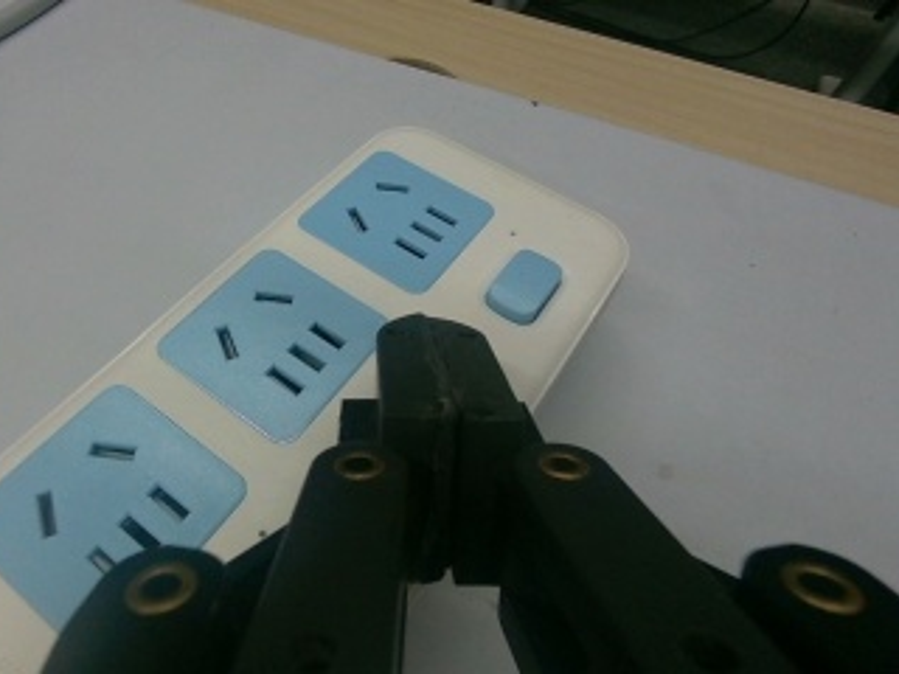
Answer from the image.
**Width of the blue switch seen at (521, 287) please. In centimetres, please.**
~1.2 centimetres.

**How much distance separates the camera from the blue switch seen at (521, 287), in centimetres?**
~12.8 centimetres.

